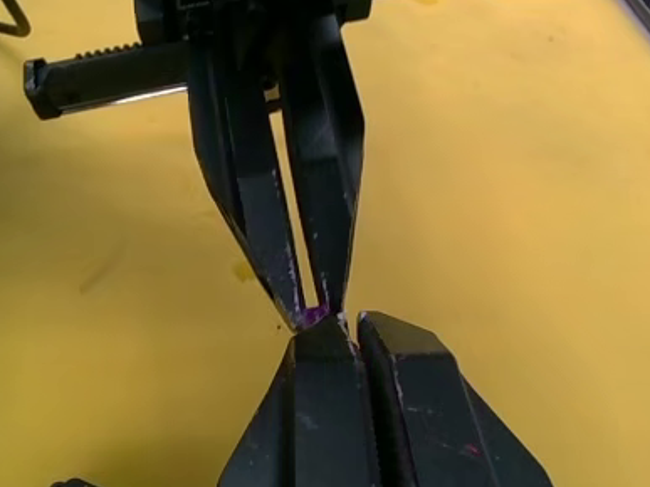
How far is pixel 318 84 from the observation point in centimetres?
14.3

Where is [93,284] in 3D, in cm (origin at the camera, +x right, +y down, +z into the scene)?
(-8.9, 1.6, 25.0)

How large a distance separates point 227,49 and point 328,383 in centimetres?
9.7

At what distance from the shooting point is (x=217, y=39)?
0.481 feet

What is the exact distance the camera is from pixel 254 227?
0.418ft

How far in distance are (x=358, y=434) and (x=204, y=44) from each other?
0.351ft

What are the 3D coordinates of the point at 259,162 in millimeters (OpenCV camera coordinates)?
(-13, -16, 135)

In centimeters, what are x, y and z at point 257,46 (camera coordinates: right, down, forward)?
(-1.5, -4.4, 14.8)

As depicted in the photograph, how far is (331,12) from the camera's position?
15.0cm

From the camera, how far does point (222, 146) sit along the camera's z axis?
0.448 feet

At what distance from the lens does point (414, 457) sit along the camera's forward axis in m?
0.065

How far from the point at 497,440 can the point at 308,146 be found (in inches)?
3.17

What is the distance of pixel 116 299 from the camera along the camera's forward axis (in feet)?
0.813

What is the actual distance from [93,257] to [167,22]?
0.134 m

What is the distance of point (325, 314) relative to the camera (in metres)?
0.116

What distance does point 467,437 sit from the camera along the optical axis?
0.068m
